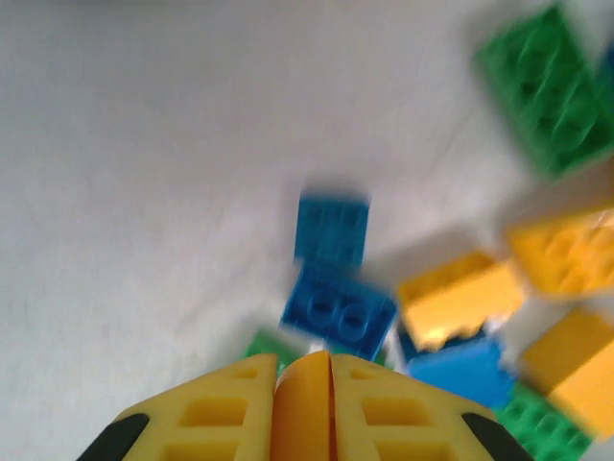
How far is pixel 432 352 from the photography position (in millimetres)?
166

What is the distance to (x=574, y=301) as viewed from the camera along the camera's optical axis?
0.181 metres

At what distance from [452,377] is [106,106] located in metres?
0.215

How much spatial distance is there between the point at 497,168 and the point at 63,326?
9.87 inches

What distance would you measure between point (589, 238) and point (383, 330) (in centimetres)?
9.1

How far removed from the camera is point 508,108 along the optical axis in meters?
0.160

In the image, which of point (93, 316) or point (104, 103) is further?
point (93, 316)

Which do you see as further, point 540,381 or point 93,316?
point 93,316

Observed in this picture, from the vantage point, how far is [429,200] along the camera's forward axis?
18.3 cm

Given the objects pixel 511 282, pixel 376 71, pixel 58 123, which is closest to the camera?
pixel 511 282

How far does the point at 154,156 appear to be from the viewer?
196 millimetres

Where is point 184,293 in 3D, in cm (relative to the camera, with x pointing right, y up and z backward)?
(-6.4, -3.4, -20.6)

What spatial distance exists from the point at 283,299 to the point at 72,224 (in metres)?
0.125

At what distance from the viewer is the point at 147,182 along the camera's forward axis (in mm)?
199

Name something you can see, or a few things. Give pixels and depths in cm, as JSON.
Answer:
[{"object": "thin orange lego", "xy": [305, 418], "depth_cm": 6.5}]

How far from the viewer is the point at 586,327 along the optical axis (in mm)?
169

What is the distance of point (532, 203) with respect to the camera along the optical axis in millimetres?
177

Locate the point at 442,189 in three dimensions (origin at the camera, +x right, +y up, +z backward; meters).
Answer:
(0.068, 0.020, -0.181)
